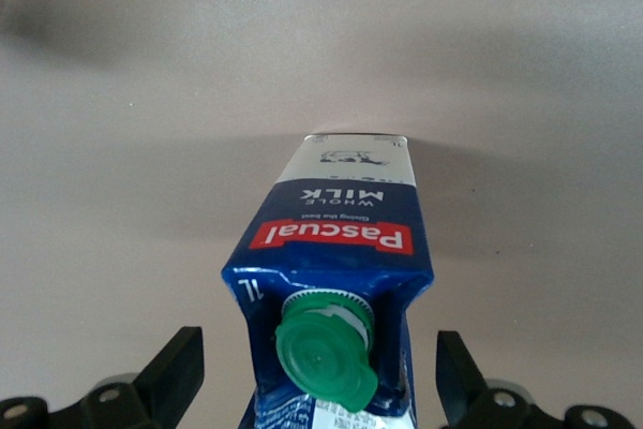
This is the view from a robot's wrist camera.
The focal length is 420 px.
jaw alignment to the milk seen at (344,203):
0.4 inches right / 2.3 inches up
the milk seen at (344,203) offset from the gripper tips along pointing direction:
0.4 inches
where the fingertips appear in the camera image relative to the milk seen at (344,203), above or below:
below
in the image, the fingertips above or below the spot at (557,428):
above
